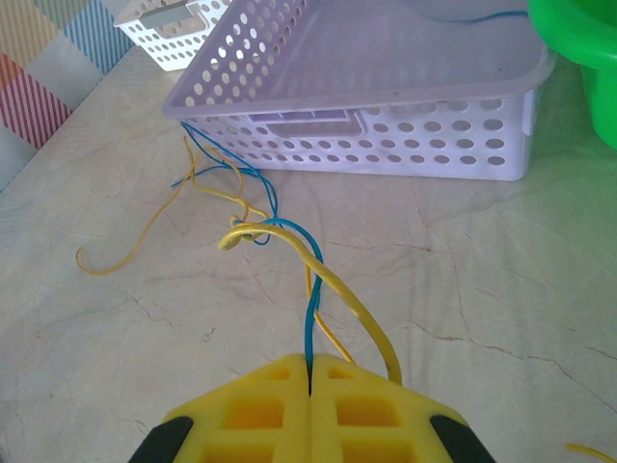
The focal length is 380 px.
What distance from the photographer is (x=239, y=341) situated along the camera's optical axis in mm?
251

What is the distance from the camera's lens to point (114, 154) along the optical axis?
0.468m

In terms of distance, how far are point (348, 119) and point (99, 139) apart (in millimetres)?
432

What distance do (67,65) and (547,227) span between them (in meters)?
0.732

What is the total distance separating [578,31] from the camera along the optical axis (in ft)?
0.460

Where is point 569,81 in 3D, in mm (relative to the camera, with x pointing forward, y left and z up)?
(242, -171, 97)

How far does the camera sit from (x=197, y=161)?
380 mm

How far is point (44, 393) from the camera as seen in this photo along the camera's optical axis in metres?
0.308

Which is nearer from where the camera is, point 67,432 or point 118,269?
point 67,432

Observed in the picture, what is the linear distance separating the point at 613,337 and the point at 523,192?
0.287 ft

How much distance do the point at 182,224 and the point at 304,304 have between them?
0.506 feet

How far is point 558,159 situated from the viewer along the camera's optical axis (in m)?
0.219

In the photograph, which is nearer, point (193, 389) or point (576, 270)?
point (576, 270)

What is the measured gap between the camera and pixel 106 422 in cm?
26.5

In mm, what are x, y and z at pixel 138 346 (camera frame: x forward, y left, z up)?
(288, 127, -87)

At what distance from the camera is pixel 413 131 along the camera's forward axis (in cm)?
20.9

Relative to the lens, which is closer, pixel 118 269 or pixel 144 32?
pixel 118 269
